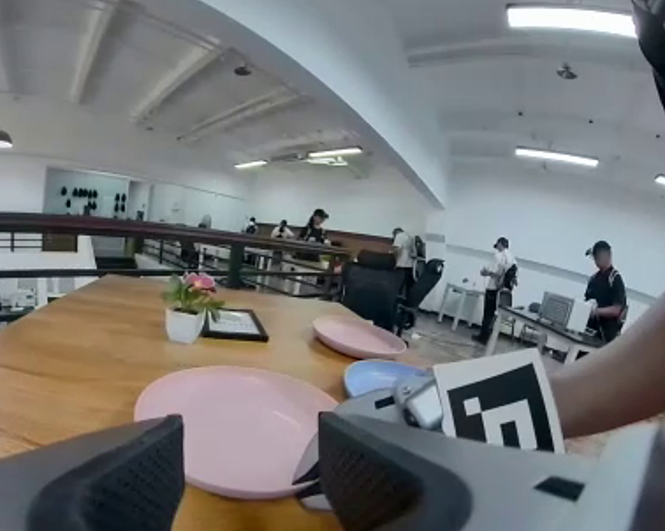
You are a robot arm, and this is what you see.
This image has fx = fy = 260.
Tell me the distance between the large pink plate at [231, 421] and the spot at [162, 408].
Best guess: 0.09 m.
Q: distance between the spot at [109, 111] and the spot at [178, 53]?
approx 2.56 m
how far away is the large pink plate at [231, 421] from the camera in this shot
Around 0.27 m.
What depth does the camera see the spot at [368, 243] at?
5.57 m, roughly.
